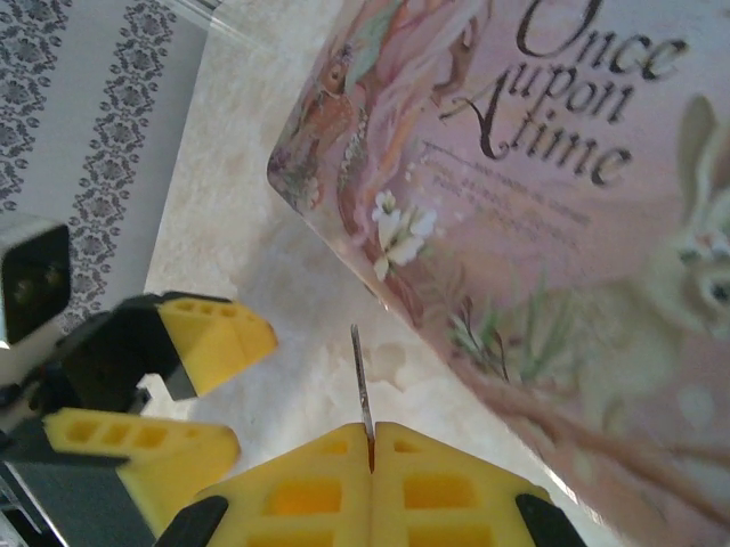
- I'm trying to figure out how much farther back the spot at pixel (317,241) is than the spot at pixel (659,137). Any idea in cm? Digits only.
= 25
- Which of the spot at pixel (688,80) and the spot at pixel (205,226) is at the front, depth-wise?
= spot at pixel (688,80)
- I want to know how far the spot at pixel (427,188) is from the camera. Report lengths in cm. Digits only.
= 16
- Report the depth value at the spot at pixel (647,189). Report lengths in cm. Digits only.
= 11
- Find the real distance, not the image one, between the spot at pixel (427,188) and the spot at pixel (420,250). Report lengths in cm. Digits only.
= 2
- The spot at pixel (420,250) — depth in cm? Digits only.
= 16
